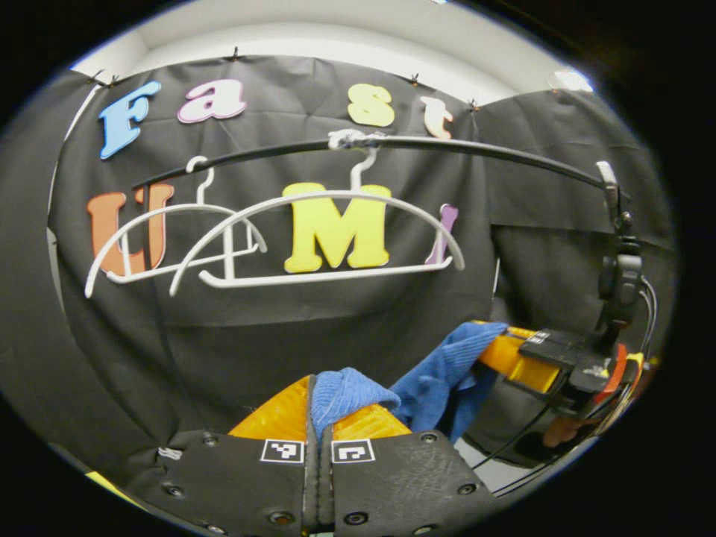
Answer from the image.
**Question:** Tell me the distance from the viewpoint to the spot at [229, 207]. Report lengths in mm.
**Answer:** 553

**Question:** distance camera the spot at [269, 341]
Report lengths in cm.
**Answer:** 65.8

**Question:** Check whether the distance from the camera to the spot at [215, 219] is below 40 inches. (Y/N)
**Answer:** Y

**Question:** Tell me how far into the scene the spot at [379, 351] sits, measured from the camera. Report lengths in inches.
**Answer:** 34.0

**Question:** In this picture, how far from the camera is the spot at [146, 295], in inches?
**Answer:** 18.2

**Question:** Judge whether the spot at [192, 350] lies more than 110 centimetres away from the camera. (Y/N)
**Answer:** N

